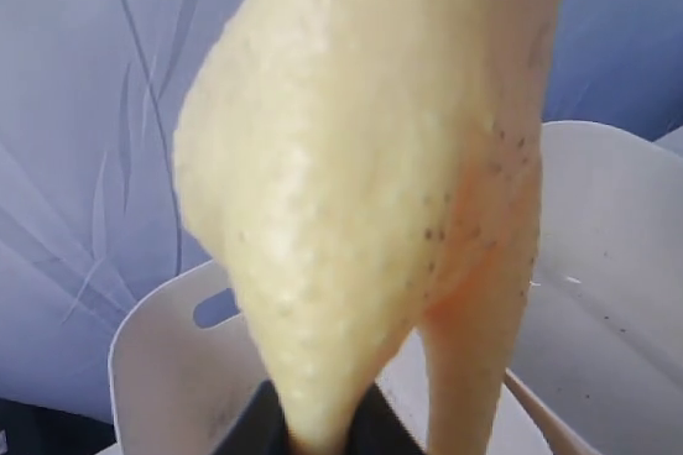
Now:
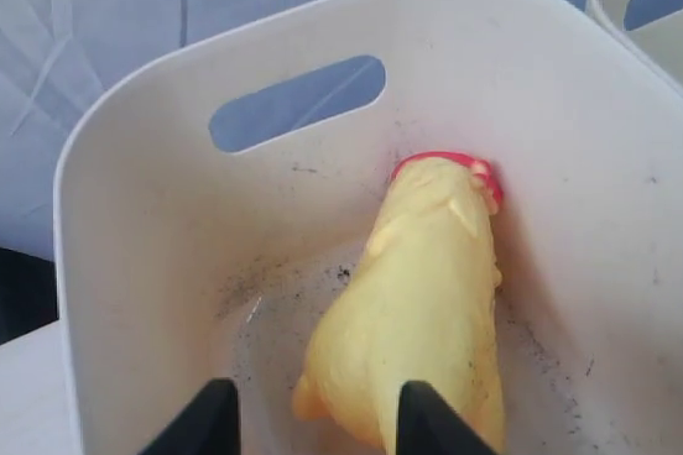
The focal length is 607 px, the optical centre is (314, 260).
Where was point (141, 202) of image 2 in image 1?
[156, 364]
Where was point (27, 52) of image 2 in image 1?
[76, 270]
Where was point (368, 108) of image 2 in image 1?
hidden
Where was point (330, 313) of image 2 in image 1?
hidden
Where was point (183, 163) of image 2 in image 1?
[179, 339]
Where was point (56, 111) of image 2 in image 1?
[93, 304]
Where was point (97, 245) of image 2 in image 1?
[133, 391]
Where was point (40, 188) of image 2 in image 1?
[79, 358]
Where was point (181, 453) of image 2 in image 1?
on the gripper
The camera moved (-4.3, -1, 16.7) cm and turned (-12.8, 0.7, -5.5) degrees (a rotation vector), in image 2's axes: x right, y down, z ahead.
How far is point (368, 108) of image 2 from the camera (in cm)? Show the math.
Same point in image 1: hidden, so can't triangulate
Estimated depth ~ 26.1 cm
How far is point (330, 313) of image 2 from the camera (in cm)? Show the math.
Same point in image 1: hidden, so can't triangulate
Estimated depth ~ 23.9 cm
